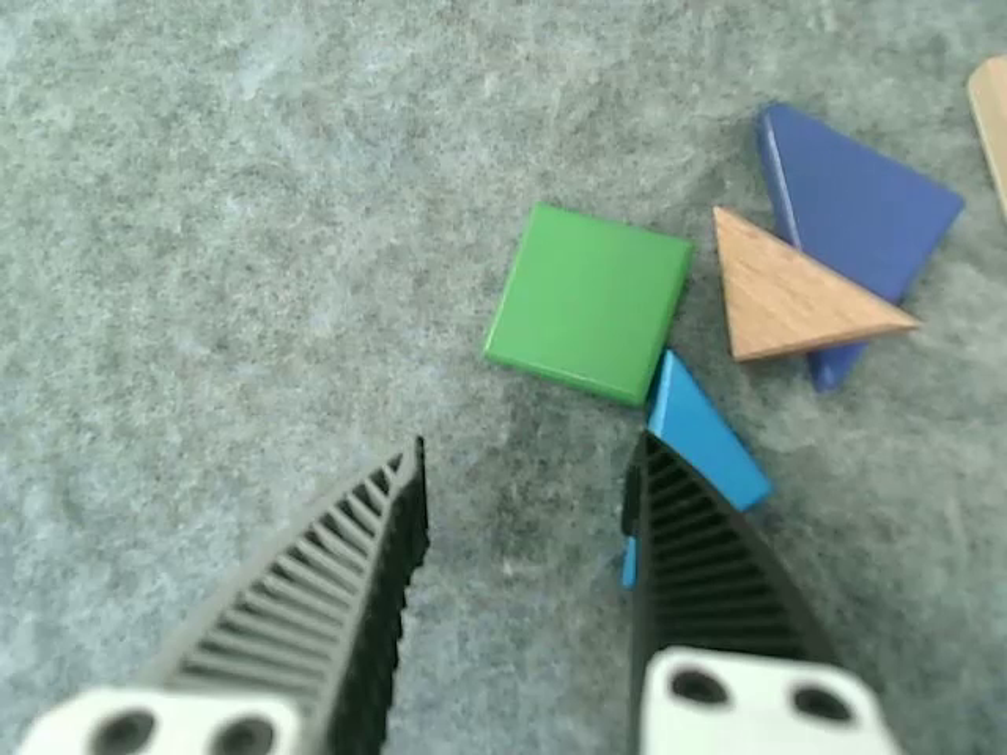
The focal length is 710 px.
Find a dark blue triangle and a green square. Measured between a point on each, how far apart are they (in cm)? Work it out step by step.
Dark blue triangle: pixel (872, 219), depth ~ 13.5 cm
Green square: pixel (592, 290), depth ~ 13.6 cm
Offset across the image ~ 5.4 cm
Depth offset = 13.6 - 13.5 = 0.1 cm
Distance = sqrt(offset across the image**2 + depth offset**2) = sqrt(5.4**2 + 0.1**2) = 5.4 cm
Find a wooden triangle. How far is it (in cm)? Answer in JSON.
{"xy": [792, 305], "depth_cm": 12.6}
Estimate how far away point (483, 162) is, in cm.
15.3
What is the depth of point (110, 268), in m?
0.155
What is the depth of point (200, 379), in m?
0.148
